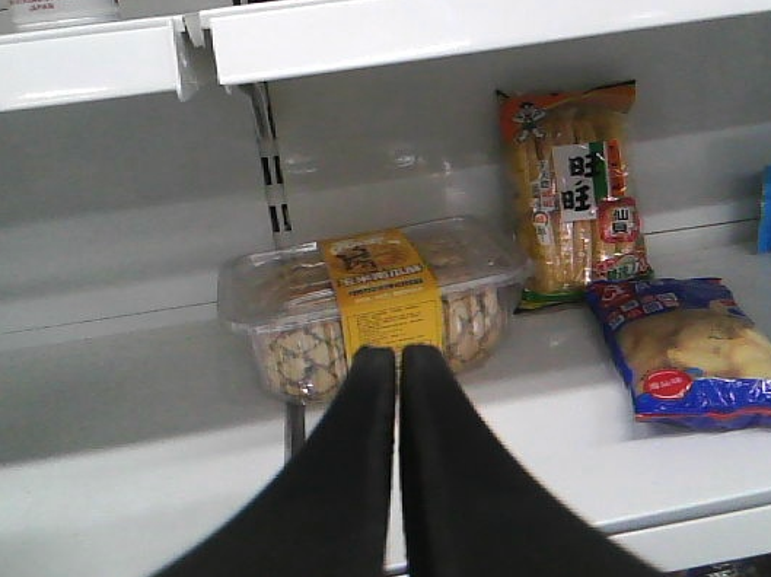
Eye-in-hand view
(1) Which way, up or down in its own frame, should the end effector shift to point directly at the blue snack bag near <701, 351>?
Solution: down
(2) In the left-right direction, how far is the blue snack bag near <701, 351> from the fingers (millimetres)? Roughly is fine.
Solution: right by 212 millimeters
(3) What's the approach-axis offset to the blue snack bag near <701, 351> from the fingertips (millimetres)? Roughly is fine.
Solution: about 325 millimeters
